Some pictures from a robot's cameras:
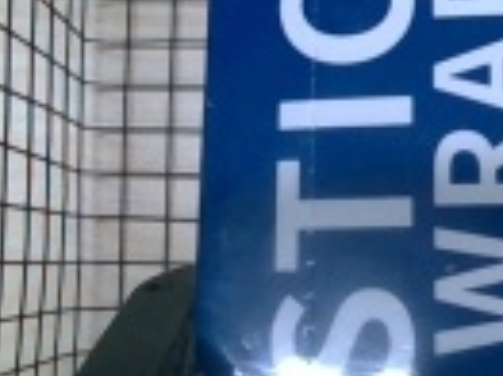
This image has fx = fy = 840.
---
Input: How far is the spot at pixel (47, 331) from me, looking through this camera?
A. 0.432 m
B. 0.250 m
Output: B
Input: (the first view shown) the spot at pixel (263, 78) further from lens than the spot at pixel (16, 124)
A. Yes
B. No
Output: B
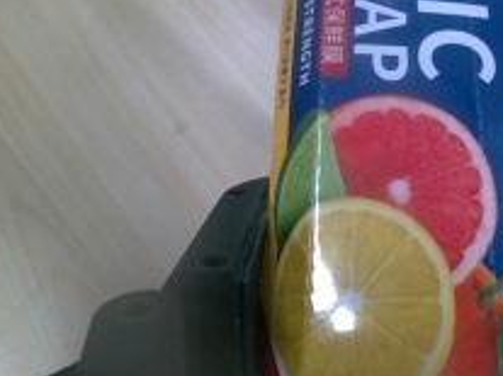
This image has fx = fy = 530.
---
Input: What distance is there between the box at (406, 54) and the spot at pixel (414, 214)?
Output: 0.025 m
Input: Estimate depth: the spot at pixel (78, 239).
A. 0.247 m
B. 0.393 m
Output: A
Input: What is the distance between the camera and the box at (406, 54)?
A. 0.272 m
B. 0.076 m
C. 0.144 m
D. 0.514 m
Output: B
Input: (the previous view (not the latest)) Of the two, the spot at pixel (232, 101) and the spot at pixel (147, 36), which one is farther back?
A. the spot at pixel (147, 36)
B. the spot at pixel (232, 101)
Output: A
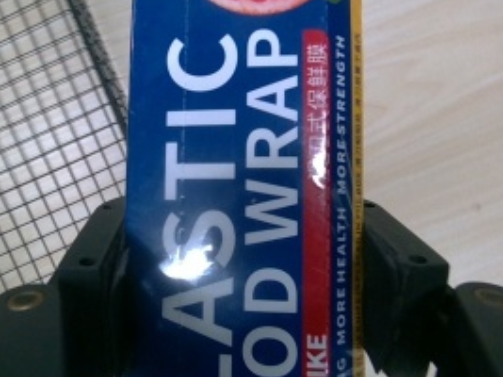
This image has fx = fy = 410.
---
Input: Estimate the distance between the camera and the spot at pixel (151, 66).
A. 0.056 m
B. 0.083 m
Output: B
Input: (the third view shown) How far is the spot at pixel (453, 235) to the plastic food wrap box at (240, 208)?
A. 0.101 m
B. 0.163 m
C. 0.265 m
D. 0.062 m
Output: C
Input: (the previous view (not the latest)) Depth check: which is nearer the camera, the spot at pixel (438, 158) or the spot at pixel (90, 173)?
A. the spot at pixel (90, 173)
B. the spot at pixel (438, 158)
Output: B
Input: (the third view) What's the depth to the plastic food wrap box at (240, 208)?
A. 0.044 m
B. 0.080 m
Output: B
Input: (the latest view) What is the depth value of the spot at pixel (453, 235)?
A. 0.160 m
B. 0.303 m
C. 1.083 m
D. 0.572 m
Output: B
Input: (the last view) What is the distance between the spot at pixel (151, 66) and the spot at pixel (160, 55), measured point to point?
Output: 0.003 m
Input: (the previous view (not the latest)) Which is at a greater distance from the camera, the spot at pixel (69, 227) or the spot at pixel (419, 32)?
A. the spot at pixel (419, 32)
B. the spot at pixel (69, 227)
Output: B
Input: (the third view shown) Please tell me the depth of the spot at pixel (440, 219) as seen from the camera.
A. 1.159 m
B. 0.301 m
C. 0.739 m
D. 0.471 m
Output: B
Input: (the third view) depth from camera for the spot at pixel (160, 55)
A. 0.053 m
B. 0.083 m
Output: B
